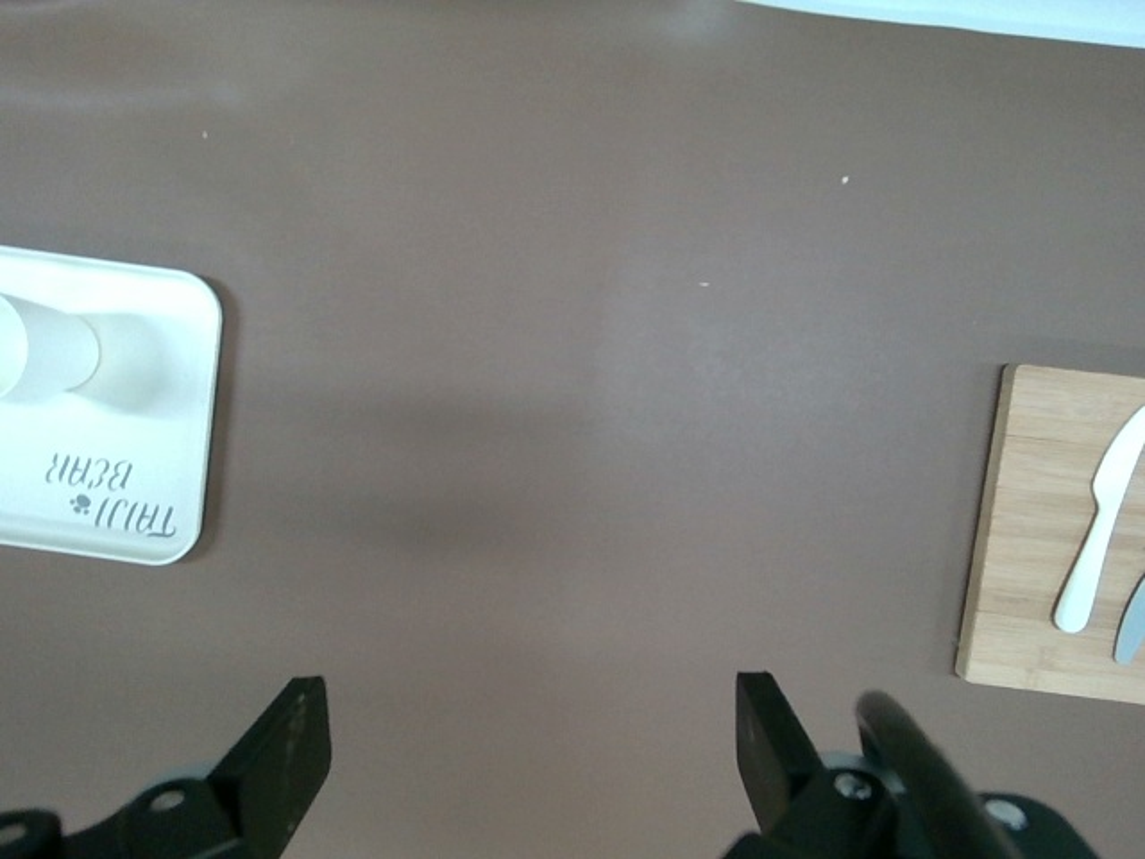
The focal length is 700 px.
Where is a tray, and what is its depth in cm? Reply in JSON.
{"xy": [101, 460], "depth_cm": 52.1}
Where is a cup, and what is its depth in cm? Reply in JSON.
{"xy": [49, 349], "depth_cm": 46.0}
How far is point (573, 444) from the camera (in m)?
0.517
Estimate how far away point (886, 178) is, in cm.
50.1
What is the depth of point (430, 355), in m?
0.514
